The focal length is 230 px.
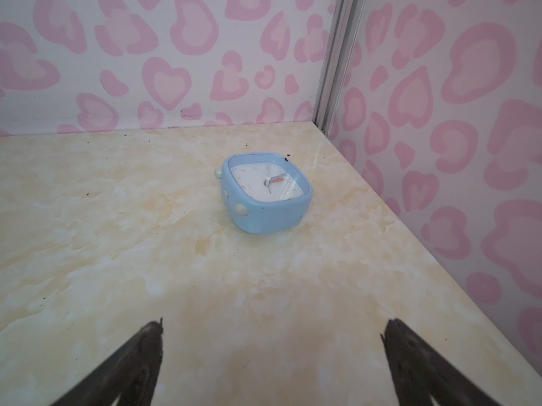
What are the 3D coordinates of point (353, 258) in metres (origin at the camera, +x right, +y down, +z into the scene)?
(0.086, 0.055, 0.238)

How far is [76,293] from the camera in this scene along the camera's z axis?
7.34 inches

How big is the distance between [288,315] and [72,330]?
162 millimetres

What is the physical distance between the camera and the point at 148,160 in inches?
12.53

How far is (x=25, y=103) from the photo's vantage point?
0.338 meters

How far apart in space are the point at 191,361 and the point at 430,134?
355 mm

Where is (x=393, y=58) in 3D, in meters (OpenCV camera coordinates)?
(0.179, -0.200, 0.334)

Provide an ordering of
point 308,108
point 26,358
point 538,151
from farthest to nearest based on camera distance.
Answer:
point 308,108
point 538,151
point 26,358

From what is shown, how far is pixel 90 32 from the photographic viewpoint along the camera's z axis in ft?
1.028

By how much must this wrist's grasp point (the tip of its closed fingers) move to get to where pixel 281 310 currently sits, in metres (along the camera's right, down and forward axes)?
(0.009, 0.035, 0.099)

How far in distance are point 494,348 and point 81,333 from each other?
1.072ft

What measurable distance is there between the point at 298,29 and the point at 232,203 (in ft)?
1.078

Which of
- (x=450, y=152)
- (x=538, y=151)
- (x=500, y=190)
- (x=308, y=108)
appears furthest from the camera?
(x=308, y=108)

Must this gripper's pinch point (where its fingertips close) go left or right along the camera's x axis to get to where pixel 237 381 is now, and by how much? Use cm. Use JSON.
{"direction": "left", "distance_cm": 2.3}

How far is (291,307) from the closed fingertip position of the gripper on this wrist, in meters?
0.108

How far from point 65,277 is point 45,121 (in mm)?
301

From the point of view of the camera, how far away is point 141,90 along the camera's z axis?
1.224 feet

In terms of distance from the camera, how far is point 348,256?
239 millimetres

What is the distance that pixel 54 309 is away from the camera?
17.6 centimetres

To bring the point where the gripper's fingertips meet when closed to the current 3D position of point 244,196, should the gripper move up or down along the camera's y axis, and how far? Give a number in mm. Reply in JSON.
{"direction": "up", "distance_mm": 56}

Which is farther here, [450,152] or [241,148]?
[241,148]

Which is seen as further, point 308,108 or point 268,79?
point 308,108

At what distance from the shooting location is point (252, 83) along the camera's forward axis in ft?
1.367

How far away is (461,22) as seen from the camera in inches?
9.88

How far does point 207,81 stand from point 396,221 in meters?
0.361

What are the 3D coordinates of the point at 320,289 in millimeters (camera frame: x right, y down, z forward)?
(46, 75, 210)

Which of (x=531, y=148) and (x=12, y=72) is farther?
(x=12, y=72)
